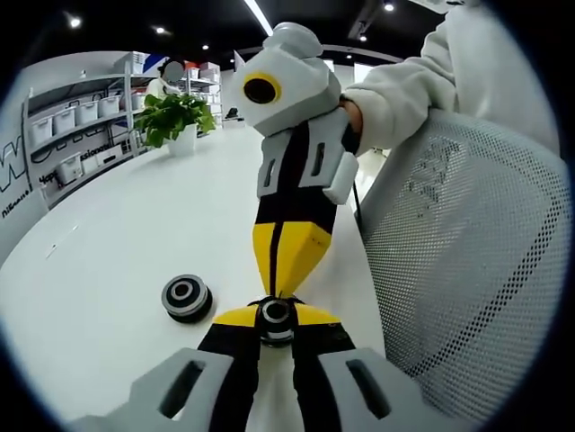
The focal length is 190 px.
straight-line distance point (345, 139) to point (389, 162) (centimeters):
17
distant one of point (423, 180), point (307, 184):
point (423, 180)
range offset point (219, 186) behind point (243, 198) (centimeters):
5
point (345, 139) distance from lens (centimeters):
12
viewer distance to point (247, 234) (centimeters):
23
